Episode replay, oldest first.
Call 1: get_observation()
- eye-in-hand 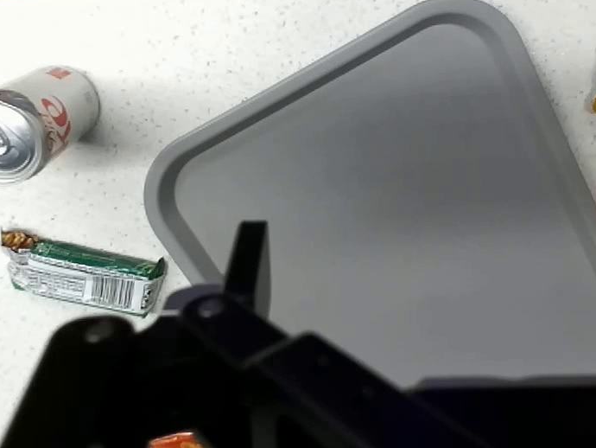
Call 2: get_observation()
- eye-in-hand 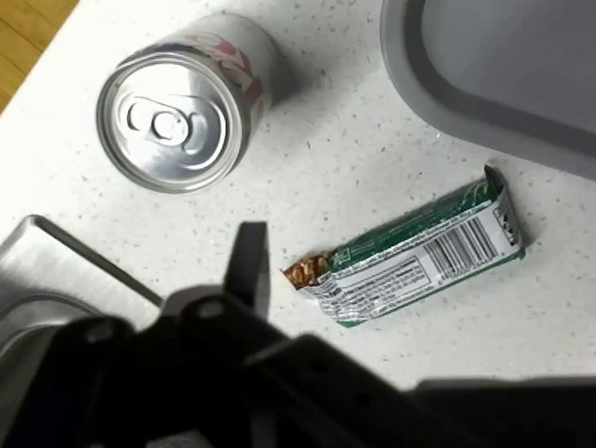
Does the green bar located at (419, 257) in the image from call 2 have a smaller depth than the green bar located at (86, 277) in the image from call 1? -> Yes
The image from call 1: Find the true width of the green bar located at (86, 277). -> Approximately 4.5 cm
